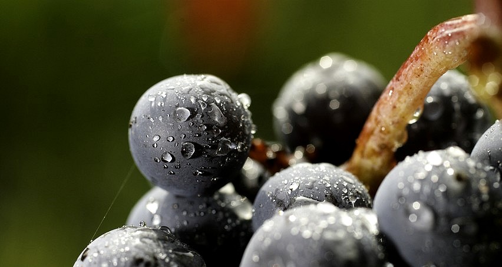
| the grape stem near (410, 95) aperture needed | 0.5 cm |
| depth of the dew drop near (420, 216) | 7.3 cm |
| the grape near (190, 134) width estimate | 1.4 cm |
